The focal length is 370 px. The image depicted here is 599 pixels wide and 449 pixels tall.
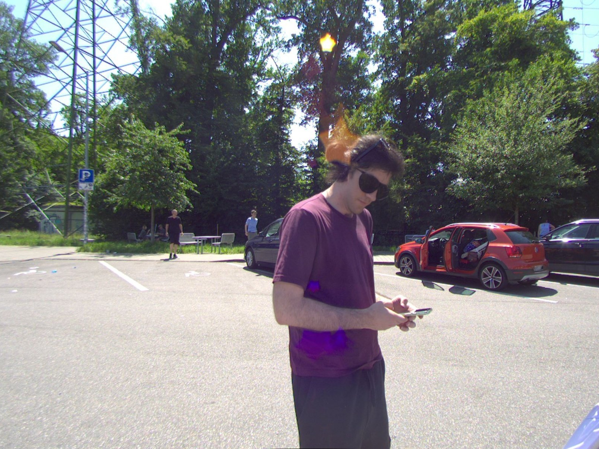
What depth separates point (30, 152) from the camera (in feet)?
155

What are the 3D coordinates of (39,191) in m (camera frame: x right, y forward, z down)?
(-27.46, 40.19, -3.35)

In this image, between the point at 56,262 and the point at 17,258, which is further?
the point at 17,258

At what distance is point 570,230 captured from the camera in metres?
10.4

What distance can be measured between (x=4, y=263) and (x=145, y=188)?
6.28 metres

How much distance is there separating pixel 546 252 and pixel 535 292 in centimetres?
100

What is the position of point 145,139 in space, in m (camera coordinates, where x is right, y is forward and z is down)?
(-7.44, 18.18, -4.00)

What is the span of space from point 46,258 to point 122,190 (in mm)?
4611

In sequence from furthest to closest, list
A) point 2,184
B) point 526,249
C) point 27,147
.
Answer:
1. point 27,147
2. point 2,184
3. point 526,249

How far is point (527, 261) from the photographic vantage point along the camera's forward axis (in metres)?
7.82

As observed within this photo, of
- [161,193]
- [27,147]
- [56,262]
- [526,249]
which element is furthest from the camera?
[27,147]

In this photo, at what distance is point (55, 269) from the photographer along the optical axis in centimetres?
1079

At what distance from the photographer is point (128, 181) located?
1814 centimetres

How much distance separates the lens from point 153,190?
17973 millimetres

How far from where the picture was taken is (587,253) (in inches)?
356

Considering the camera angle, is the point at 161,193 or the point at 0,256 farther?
the point at 161,193

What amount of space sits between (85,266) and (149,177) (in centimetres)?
772

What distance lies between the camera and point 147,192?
18112 millimetres

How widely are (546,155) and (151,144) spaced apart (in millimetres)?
18667

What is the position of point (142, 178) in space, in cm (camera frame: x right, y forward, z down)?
(-757, 1813, -215)

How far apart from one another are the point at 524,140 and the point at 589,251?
33.6 feet

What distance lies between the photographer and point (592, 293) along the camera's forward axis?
762 cm

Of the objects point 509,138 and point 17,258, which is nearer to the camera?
point 17,258
